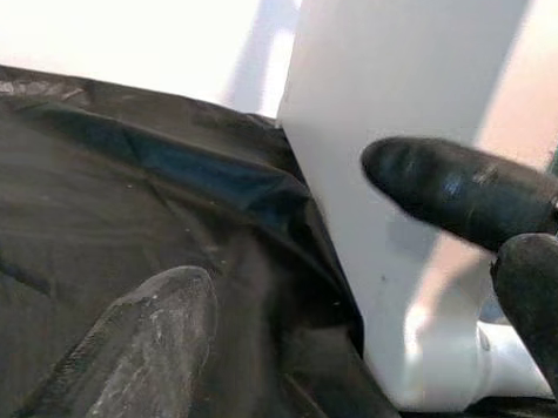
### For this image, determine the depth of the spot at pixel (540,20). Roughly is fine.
I'd say 16 cm.

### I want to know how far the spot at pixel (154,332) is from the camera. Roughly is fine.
Somewhere near 7 cm.

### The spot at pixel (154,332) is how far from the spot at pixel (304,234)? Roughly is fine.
I'd say 26 cm.

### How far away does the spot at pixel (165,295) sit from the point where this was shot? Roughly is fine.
The camera is 8 cm from the spot at pixel (165,295).

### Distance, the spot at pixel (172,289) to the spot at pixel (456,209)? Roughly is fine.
Approximately 11 cm.

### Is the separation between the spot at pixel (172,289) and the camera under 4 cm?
no

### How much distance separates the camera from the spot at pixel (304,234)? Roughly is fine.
The spot at pixel (304,234) sits about 33 cm away.

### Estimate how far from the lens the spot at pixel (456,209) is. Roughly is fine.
The depth is 16 cm.

